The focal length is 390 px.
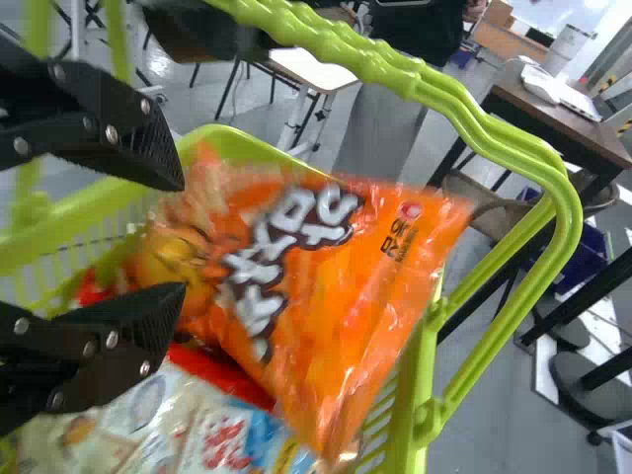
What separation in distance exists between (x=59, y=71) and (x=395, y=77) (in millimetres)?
121

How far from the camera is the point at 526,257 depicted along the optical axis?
43.04 inches

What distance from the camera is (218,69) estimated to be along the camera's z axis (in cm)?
270.0

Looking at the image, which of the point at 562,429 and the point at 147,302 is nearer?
the point at 147,302

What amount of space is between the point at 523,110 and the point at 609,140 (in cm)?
24.1

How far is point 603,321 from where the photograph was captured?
219.5cm

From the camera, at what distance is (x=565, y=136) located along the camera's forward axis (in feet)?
2.83

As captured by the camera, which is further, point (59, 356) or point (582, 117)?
point (582, 117)

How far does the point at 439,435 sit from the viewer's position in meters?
1.30

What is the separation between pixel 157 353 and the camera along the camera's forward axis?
0.15m

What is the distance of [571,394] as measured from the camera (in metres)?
1.61

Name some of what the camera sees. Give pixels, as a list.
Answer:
- orange bag [336,286]

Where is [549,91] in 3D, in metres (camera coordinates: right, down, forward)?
(0.609, -0.382, 1.024)

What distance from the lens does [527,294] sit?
19.8cm

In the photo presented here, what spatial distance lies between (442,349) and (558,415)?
540mm

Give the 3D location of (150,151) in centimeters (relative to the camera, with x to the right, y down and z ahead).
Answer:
(-6.3, -3.1, 14.5)

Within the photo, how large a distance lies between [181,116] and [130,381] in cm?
223.1

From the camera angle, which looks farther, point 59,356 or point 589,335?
point 589,335
